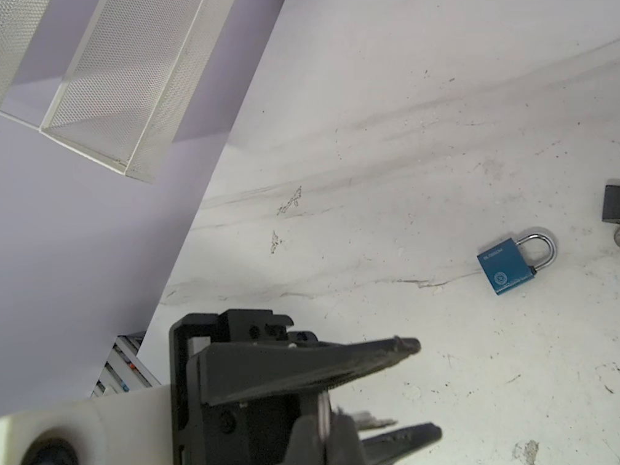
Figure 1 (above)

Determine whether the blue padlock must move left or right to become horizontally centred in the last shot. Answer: left
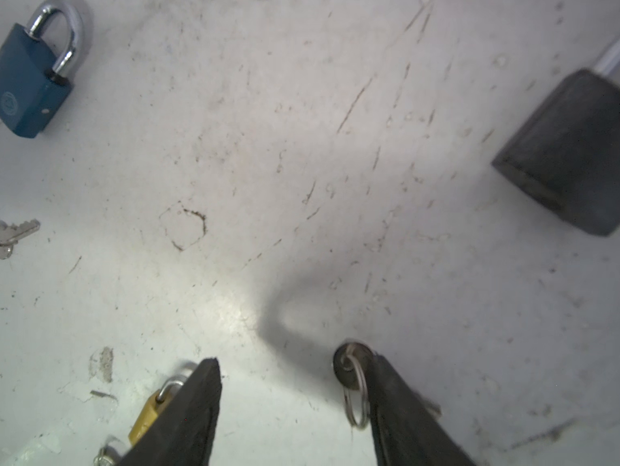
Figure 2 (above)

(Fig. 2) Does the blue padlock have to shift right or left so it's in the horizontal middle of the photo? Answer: right
